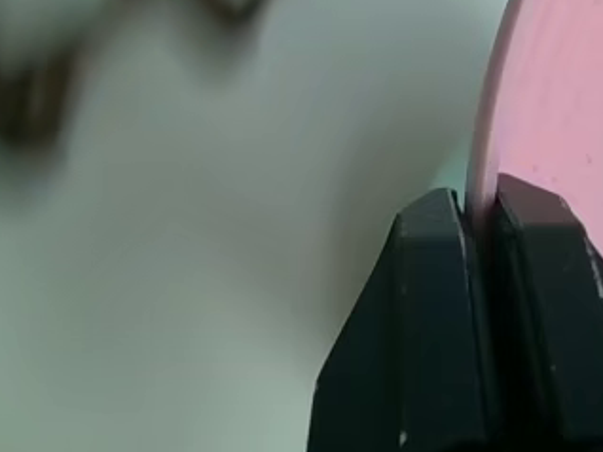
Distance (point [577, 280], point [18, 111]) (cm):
21
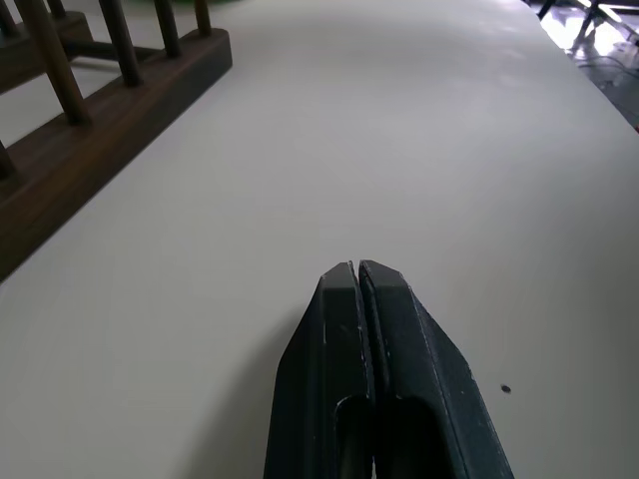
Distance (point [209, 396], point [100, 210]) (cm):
9
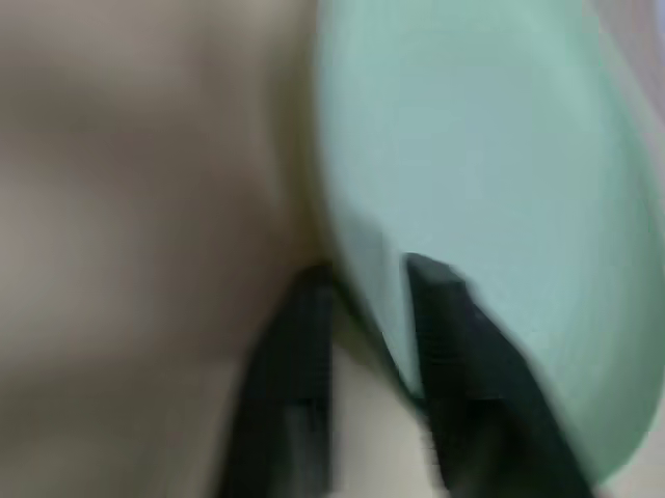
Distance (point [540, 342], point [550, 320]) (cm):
1
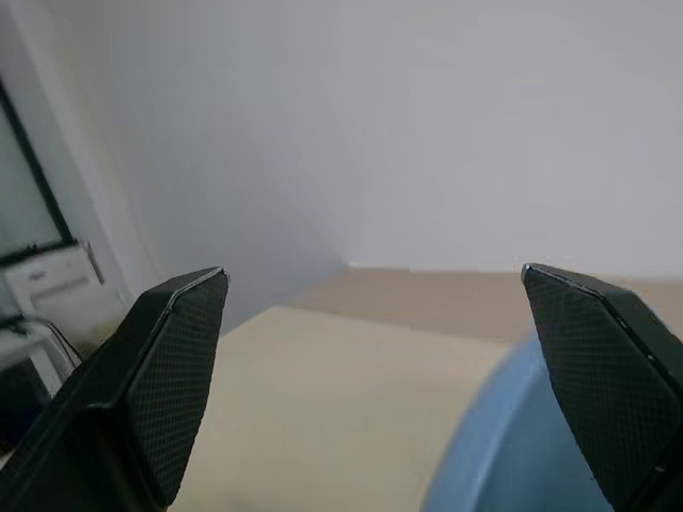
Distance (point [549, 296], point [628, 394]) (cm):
3
